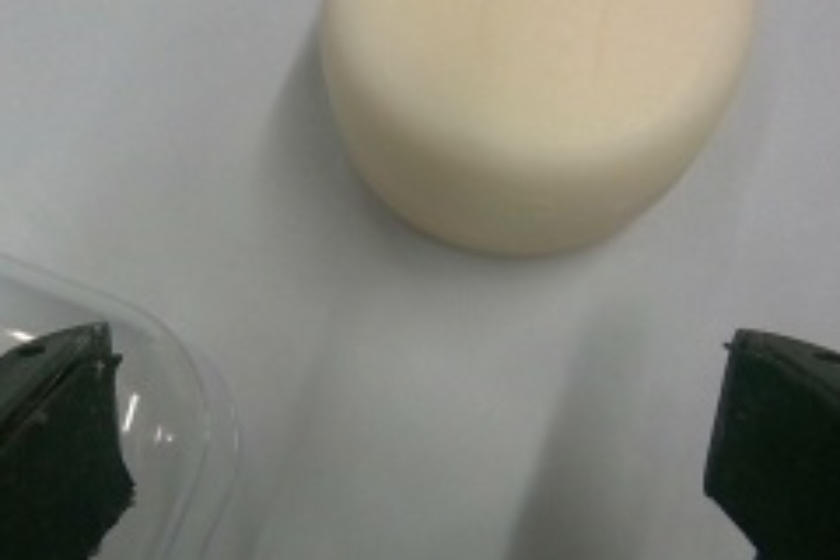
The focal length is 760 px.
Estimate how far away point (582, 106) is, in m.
0.10
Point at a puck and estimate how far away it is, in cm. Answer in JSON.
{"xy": [540, 82], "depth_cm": 10.3}
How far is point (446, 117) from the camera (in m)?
0.10
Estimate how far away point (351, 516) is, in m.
0.13
